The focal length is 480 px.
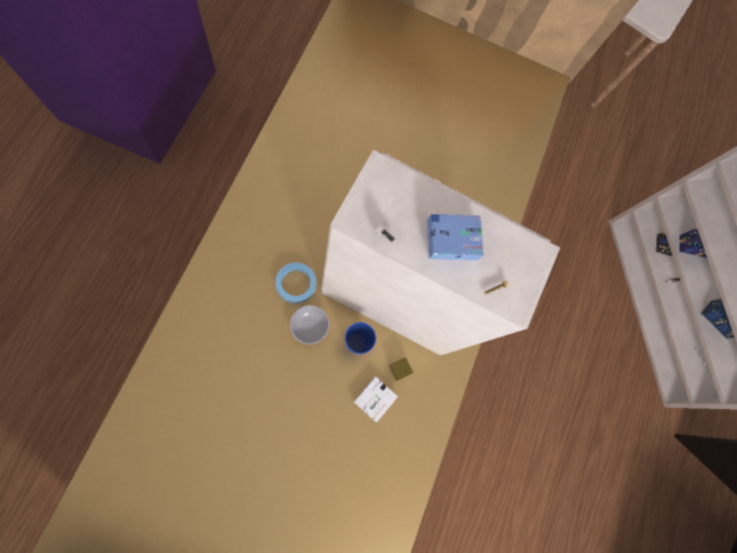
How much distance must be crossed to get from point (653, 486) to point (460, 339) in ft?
4.710

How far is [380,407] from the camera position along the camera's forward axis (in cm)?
119.7

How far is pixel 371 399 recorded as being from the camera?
3.934 ft

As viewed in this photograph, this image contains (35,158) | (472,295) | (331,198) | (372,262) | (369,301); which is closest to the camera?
(472,295)

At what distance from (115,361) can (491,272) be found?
150.7 centimetres

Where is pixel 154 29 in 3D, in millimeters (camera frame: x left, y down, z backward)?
(693, -802, -1550)

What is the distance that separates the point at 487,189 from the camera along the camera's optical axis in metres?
1.419

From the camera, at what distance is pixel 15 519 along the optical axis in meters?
1.589

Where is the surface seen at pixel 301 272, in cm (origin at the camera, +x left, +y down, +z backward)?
(18.1, -1.1, -128.6)

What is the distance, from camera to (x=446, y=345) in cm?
114.2

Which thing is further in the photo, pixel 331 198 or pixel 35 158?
pixel 35 158

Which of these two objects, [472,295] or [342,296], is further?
[342,296]

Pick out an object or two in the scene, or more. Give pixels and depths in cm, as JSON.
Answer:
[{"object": "box", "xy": [455, 237], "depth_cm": 78.0}, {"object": "bowl", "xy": [309, 325], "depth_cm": 125.0}]

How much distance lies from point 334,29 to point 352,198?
0.939m

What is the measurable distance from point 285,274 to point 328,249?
0.402m

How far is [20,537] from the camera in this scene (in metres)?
1.578

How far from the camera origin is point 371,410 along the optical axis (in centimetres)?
119.2

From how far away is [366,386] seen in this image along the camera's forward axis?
4.013 ft
